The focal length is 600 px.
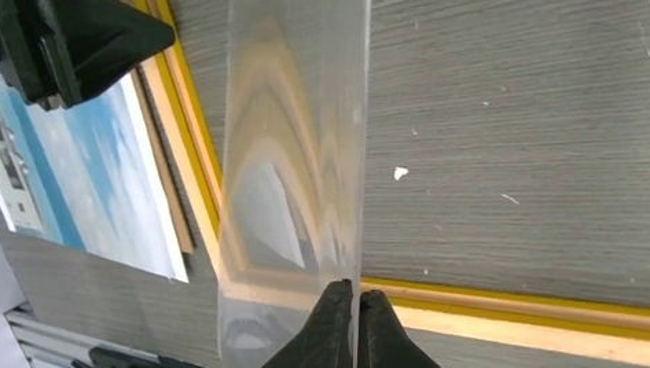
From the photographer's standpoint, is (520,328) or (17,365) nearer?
(520,328)

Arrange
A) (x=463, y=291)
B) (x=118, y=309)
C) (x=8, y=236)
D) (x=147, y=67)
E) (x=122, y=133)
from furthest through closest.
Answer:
(x=8, y=236), (x=118, y=309), (x=122, y=133), (x=147, y=67), (x=463, y=291)

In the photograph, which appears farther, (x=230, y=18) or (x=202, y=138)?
(x=202, y=138)

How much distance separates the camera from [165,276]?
0.54 meters

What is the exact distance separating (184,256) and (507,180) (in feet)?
0.98

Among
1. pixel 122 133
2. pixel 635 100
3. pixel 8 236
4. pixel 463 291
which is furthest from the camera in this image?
pixel 8 236

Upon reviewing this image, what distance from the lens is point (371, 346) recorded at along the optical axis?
3.80 inches

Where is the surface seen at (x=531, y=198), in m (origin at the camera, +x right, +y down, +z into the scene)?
(0.104, 0.007, 0.294)

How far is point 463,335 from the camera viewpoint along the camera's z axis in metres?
0.35

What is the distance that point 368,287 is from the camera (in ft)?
1.26

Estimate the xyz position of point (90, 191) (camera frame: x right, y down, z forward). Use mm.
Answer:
(-209, 8, 549)

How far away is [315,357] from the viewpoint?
93 mm

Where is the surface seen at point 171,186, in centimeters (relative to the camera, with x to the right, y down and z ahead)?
(-11.8, 0.2, 47.1)

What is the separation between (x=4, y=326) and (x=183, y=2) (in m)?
0.64

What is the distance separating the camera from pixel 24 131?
574mm

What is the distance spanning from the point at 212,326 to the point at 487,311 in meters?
0.27

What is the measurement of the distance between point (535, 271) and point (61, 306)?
580 mm

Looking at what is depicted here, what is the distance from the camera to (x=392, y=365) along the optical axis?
8.8cm

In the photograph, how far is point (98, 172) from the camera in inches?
20.75

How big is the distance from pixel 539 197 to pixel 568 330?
2.86 inches

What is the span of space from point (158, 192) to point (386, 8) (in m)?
0.26

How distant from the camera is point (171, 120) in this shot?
0.42 meters

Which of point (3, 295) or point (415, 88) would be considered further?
point (3, 295)
